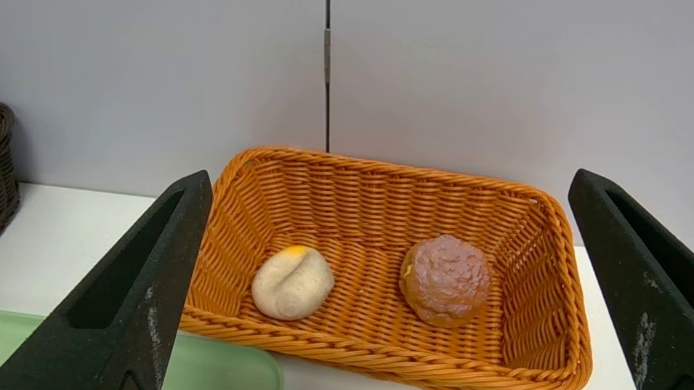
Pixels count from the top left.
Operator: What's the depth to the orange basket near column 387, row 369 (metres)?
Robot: 0.294
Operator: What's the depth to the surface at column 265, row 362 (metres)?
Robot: 0.380
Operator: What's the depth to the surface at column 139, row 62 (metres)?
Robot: 0.412
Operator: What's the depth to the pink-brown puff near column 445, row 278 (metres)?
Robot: 0.365
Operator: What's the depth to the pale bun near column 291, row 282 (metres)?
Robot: 0.377
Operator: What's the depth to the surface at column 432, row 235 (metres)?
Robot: 0.443
